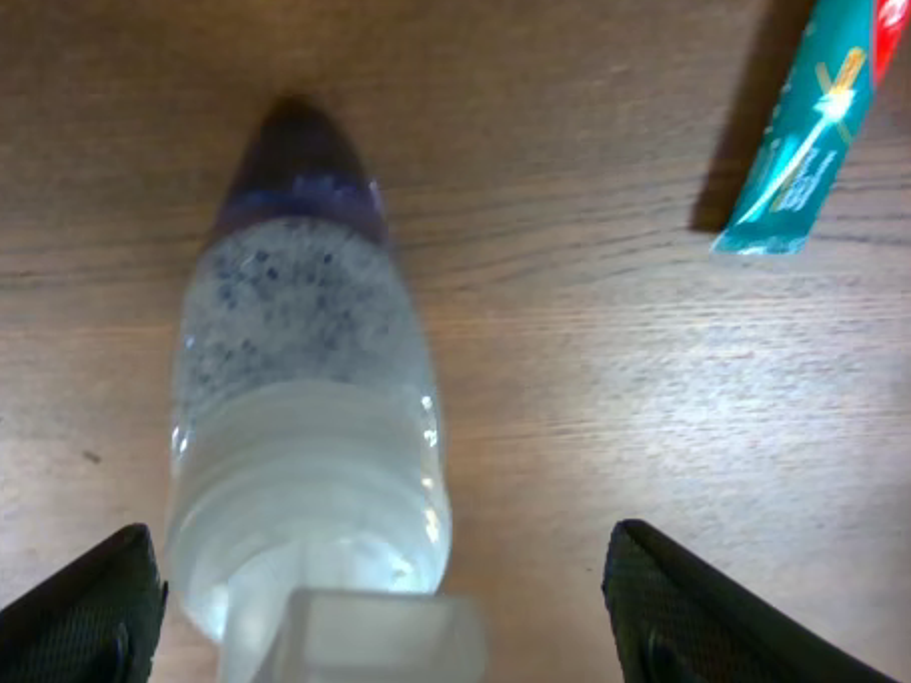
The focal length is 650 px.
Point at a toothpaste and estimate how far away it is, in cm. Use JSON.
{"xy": [865, 3], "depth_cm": 16.7}
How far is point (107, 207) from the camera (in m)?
0.191
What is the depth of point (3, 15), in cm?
16.6
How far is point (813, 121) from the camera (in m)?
0.183
